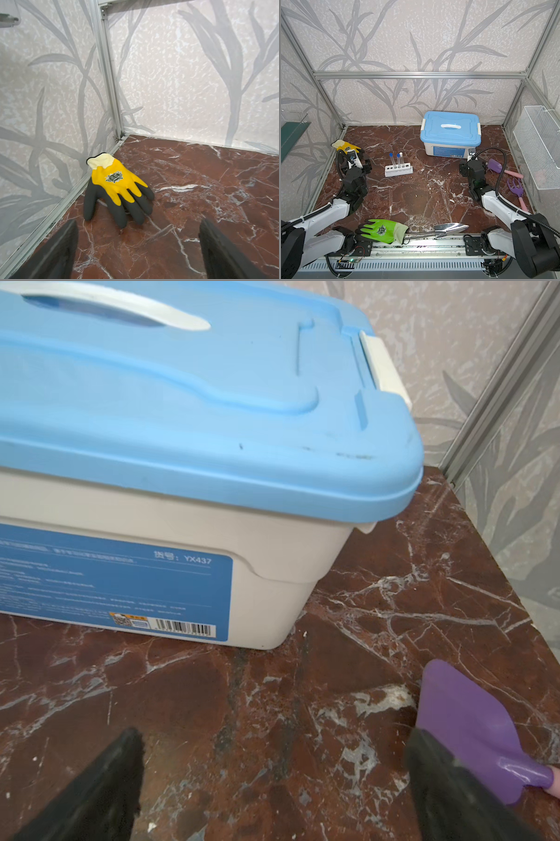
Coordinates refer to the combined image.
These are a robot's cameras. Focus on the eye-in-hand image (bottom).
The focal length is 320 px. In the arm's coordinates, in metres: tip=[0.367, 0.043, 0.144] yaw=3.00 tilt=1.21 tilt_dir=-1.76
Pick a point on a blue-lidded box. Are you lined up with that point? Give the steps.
Blue-lidded box: at (78, 403)
Going straight down, the gripper lands at: (240, 811)
Gap right in the picture ≈ -0.076 m
Gap up in the picture ≈ 0.091 m
Picture right, in the arm's axes = (cos(yaw), sin(yaw)) = (cos(3.00), sin(3.00)) = (-0.990, 0.141)
Picture up, in the arm's axes = (-sin(yaw), cos(yaw)) = (-0.141, -0.990)
Move = gap right × picture right + gap up × picture up = -0.076 × (-0.990, 0.141) + 0.091 × (-0.141, -0.990) = (0.062, -0.101) m
Target = tip + move = (0.367, 0.043) + (0.062, -0.101) = (0.429, -0.058) m
Distance to move = √(0.062² + (-0.101)²) = 0.119 m
Lined up (within 0.02 m)? 0.119 ≥ 0.02, so no
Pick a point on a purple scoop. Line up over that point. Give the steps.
Purple scoop: at (465, 717)
Going straight down, the gripper lands at: (240, 811)
Gap right in the picture ≈ 0.163 m
Gap up in the picture ≈ 0.052 m
Picture right, in the arm's axes = (cos(yaw), sin(yaw)) = (cos(3.00), sin(3.00)) = (-0.990, 0.141)
Picture up, in the arm's axes = (-sin(yaw), cos(yaw)) = (-0.141, -0.990)
Move = gap right × picture right + gap up × picture up = 0.163 × (-0.990, 0.141) + 0.052 × (-0.141, -0.990) = (-0.169, -0.028) m
Target = tip + move = (0.367, 0.043) + (-0.169, -0.028) = (0.198, 0.015) m
Distance to move = √((-0.169)² + (-0.028)²) = 0.171 m
Lined up before moving (within 0.02 m)? 0.171 ≥ 0.02, so no
